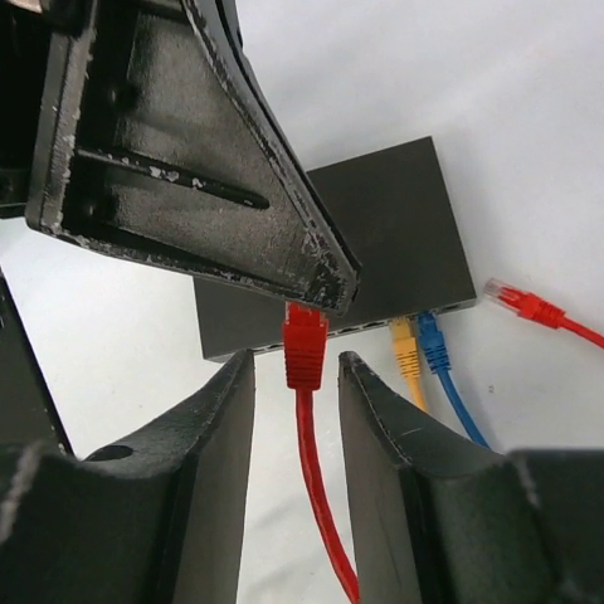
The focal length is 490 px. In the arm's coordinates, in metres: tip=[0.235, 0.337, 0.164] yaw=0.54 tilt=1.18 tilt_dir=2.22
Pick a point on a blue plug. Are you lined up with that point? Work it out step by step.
Blue plug: pixel (432, 342)
Going straight down, the gripper lands at: (296, 361)
Gap right in the picture ≈ 0.041 m
Gap up in the picture ≈ 0.029 m
Picture right, in the arm's axes = (cos(yaw), sin(yaw)) = (cos(0.54), sin(0.54)) = (0.858, 0.514)
Picture up, in the arm's axes = (-sin(yaw), cos(yaw)) = (-0.514, 0.858)
Move = gap right × picture right + gap up × picture up = 0.041 × (0.858, 0.514) + 0.029 × (-0.514, 0.858) = (0.020, 0.046) m
New position = tip + move = (0.235, 0.337) + (0.020, 0.046) = (0.255, 0.383) m
Distance to move = √(0.020² + 0.046²) = 0.050 m
Lined up (within 0.02 m)? 0.050 ≥ 0.02, so no
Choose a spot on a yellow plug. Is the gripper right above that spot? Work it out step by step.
Yellow plug: pixel (404, 349)
Going straight down, the gripper lands at: (296, 361)
Gap right in the picture ≈ 0.026 m
Gap up in the picture ≈ 0.026 m
Picture right, in the arm's axes = (cos(yaw), sin(yaw)) = (cos(0.54), sin(0.54)) = (0.858, 0.514)
Picture up, in the arm's axes = (-sin(yaw), cos(yaw)) = (-0.514, 0.858)
Move = gap right × picture right + gap up × picture up = 0.026 × (0.858, 0.514) + 0.026 × (-0.514, 0.858) = (0.009, 0.036) m
New position = tip + move = (0.235, 0.337) + (0.009, 0.036) = (0.244, 0.373) m
Distance to move = √(0.009² + 0.036²) = 0.037 m
Lined up (within 0.02 m)? 0.037 ≥ 0.02, so no
